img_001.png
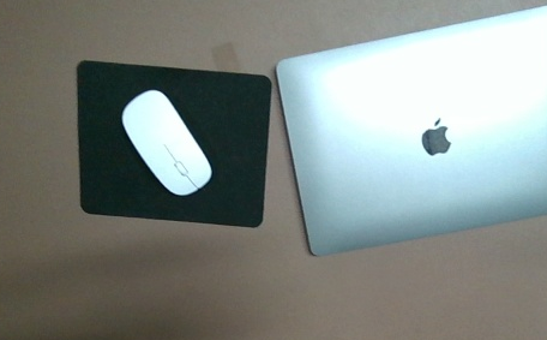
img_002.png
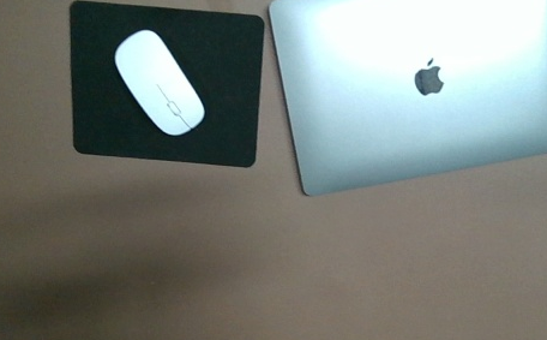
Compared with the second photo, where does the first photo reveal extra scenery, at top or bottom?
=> top
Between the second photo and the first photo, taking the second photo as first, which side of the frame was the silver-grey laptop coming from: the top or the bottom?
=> the top
